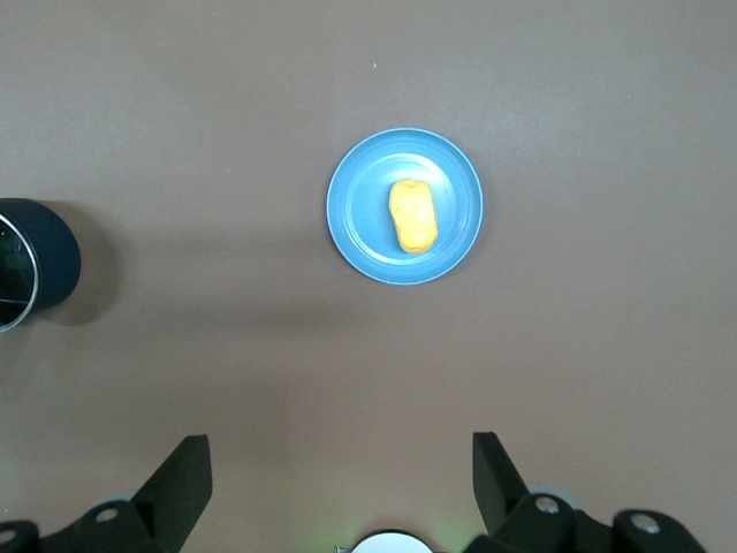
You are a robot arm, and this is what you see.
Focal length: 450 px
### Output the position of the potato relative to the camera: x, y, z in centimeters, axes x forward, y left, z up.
(53.8, -5.0, 7.5)

